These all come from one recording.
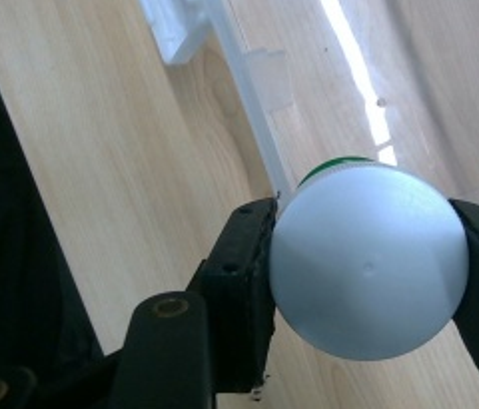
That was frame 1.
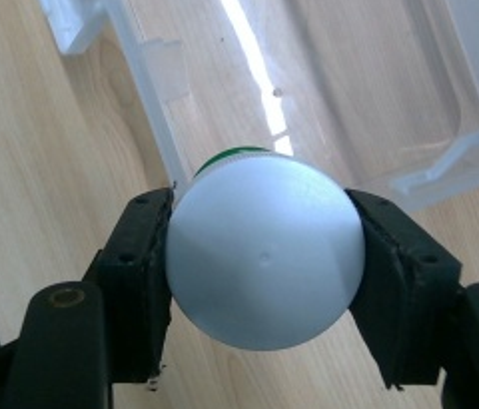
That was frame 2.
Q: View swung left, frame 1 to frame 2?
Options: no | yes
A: no
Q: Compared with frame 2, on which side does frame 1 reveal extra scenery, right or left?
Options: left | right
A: left
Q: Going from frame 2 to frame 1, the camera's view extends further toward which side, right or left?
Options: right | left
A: left
